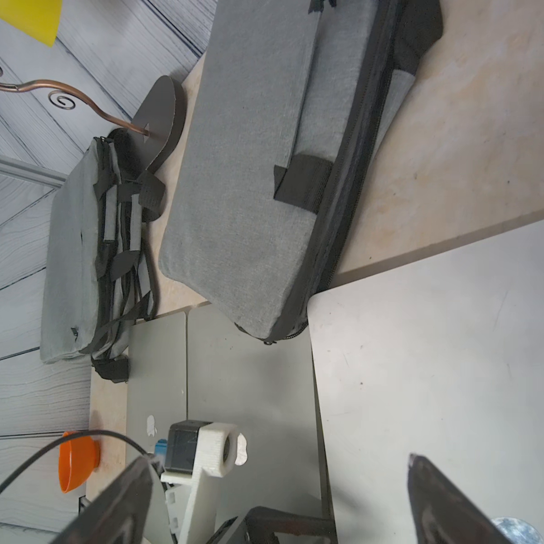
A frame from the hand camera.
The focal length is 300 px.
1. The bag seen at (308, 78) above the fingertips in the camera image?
Yes
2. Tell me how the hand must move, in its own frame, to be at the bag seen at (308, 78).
Right: 0.020 m / up: 0.116 m / forward: 0.227 m
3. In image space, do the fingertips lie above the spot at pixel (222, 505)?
Yes
